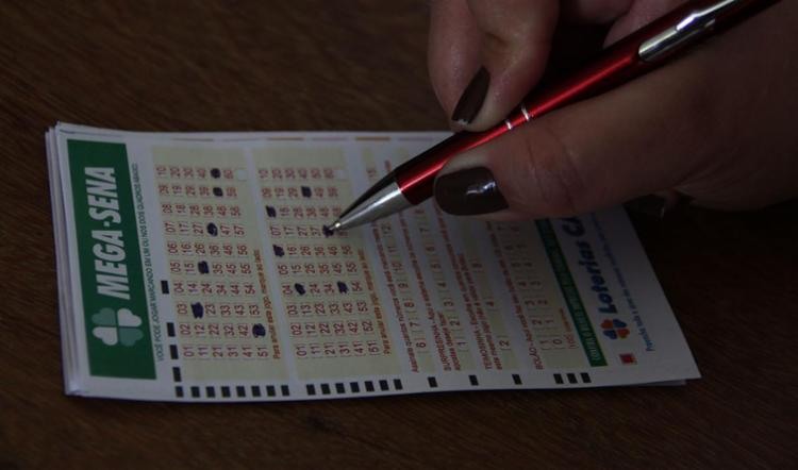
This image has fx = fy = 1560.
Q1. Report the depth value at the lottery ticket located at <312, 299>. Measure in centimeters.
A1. about 41.4 centimeters

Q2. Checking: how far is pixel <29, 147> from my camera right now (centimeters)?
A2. about 42.7 centimeters

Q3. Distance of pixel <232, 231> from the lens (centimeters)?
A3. about 42.4 centimeters

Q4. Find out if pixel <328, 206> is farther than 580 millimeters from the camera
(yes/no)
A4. no

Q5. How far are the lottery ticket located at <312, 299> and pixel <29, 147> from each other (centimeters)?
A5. about 8.9 centimeters

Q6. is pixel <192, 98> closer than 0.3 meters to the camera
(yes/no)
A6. no

